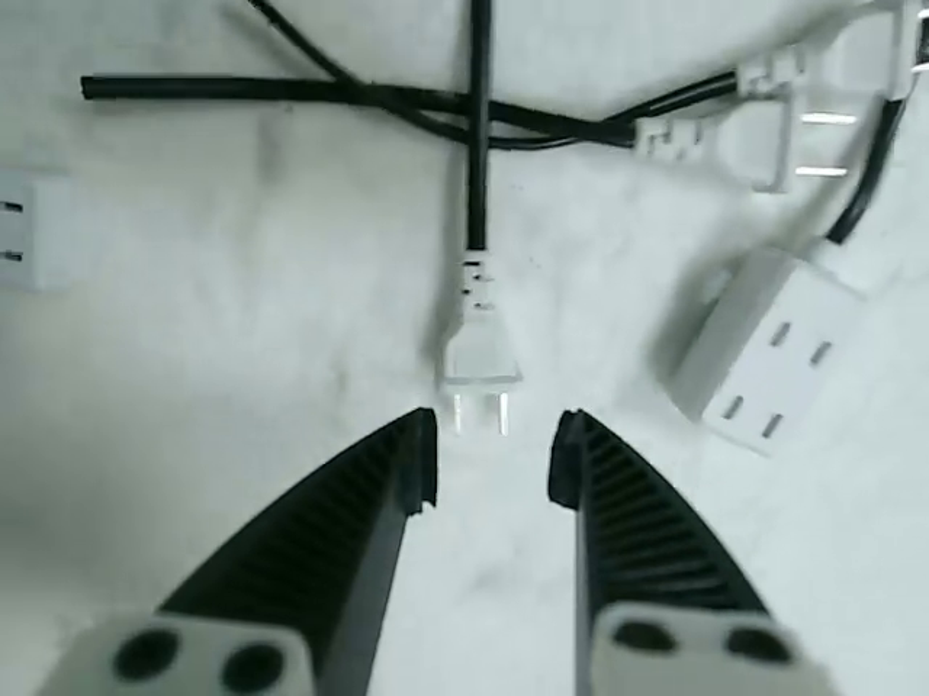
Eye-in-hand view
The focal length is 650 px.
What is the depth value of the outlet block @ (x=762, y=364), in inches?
approx. 6.4 in
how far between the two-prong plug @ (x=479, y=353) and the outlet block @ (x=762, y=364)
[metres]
approx. 0.072 m
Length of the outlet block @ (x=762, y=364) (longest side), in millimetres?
approx. 45 mm
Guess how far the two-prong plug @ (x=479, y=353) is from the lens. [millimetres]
approx. 177 mm
